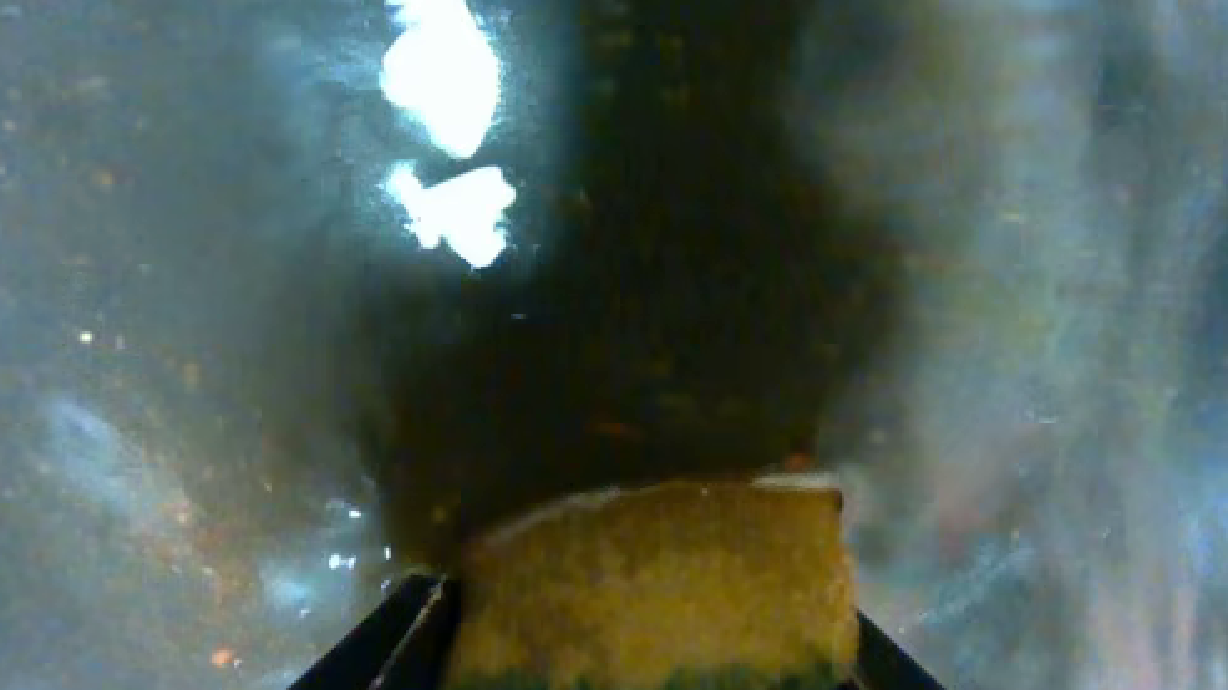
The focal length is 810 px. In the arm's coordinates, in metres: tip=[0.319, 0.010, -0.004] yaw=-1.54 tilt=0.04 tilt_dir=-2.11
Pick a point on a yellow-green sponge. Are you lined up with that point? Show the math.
Yellow-green sponge: at (658, 601)
Spot straight below the gripper: (611, 607)
Gap right in the image ~ 0.004 m
Gap up in the image ~ 0.018 m
Image right, in the arm's axes = (cos(yaw), sin(yaw)) = (cos(-1.54), sin(-1.54)) = (0.031, -1.000)
Image up, in the arm's axes = (-sin(yaw), cos(yaw)) = (1.000, 0.031)
Move = gap right * image right + gap up * image up = 0.004 * (0.031, -1.000) + 0.018 * (1.000, 0.031) = (0.018, -0.003) m
Goal = tip + move = (0.319, 0.010) + (0.018, -0.003) = (0.337, 0.007) m
Length of the move = sqrt(0.018**2 + (-0.003)**2) = 0.018 m
Lined up (within 0.02 m)? 0.018 < 0.02, so yes
